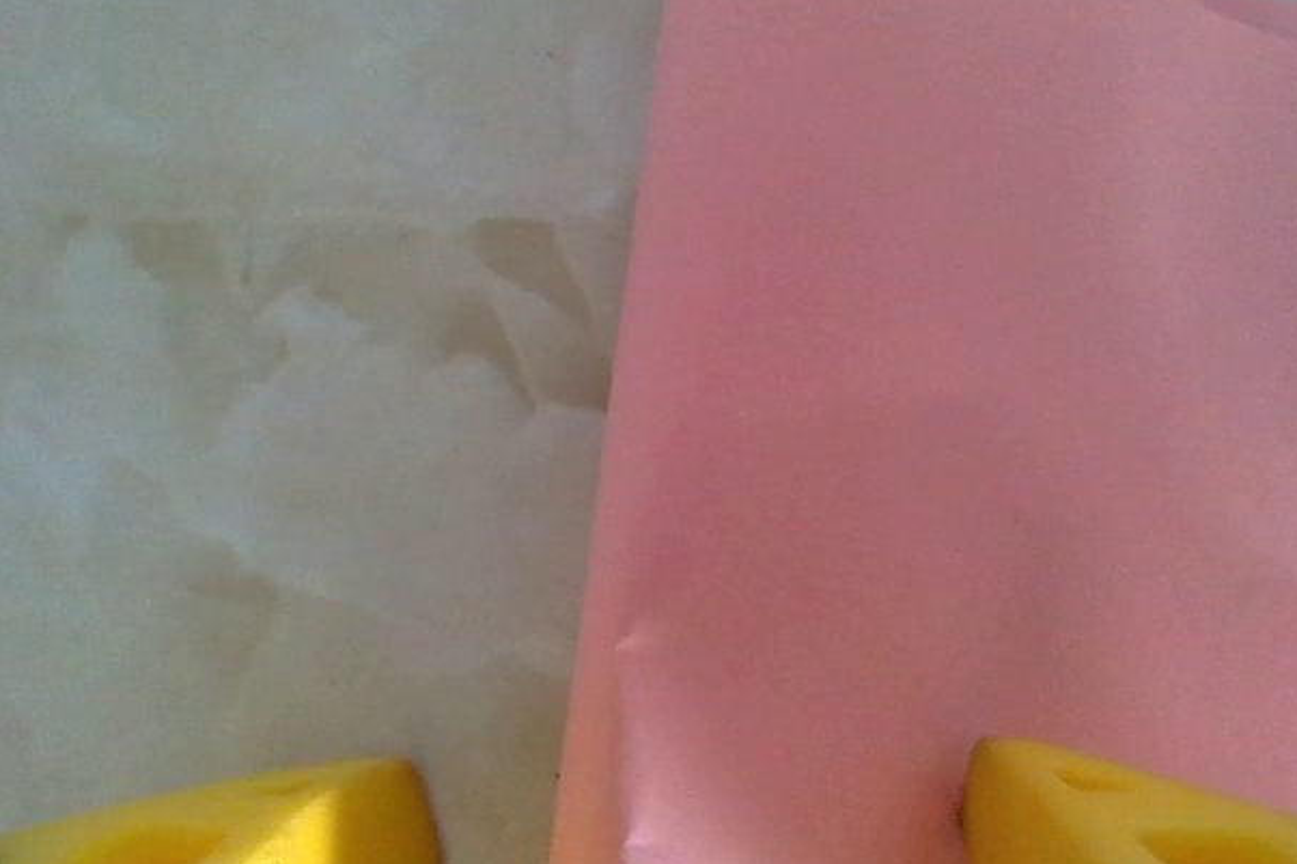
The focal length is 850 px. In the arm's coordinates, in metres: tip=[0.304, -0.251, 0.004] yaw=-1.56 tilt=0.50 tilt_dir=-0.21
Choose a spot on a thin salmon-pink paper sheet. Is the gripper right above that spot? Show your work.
Thin salmon-pink paper sheet: at (996, 401)
Going straight down, the gripper lands at: (680, 777)
Offset right in the image ≈ 0.034 m
Offset up in the image ≈ 0.041 m
Image right, in the arm's axes = (cos(yaw), sin(yaw)) = (cos(-1.56), sin(-1.56)) = (0.011, -1.000)
Image up, in the arm's axes = (-sin(yaw), cos(yaw)) = (1.000, 0.011)
Move = offset right · image right + offset up · image up = 0.034 · (0.011, -1.000) + 0.041 · (1.000, 0.011) = (0.041, -0.034) m
New position = tip + move = (0.304, -0.251) + (0.041, -0.034) = (0.345, -0.285) m
Distance to move = √(0.041² + (-0.034)²) = 0.053 m
Lined up (within 0.02 m)? 0.053 ≥ 0.02, so no
